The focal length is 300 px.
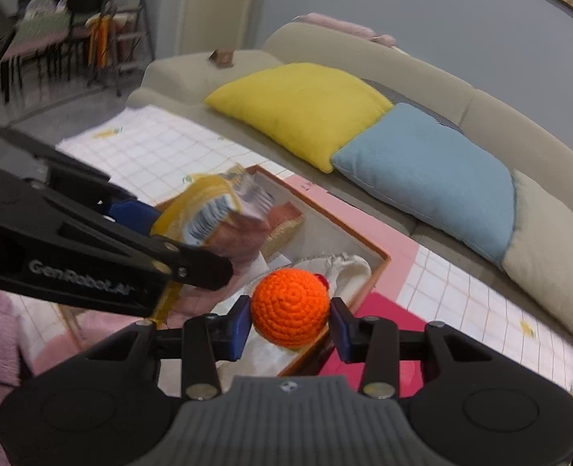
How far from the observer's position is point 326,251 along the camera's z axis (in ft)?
1.259

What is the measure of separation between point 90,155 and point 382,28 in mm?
1334

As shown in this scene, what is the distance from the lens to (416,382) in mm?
211

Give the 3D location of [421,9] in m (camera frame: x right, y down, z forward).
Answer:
(0.607, -1.014, 0.990)

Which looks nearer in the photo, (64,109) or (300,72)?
(300,72)

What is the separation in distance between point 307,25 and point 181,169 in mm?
1152

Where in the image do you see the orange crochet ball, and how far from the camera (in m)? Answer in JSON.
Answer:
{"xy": [290, 308], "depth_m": 0.123}

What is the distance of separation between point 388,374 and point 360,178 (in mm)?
572

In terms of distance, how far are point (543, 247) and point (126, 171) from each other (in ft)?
2.836

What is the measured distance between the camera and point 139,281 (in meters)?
0.090

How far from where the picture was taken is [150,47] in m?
1.982

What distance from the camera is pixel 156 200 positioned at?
1.599 feet

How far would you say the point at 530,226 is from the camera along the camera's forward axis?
0.499 metres

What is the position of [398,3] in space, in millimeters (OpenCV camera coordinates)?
(513, -1064, 1035)

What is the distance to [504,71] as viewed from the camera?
3.013 ft

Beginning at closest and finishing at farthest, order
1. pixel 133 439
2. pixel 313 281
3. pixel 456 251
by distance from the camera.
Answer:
pixel 133 439
pixel 313 281
pixel 456 251

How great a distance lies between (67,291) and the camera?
0.073 metres

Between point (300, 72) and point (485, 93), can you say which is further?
point (485, 93)
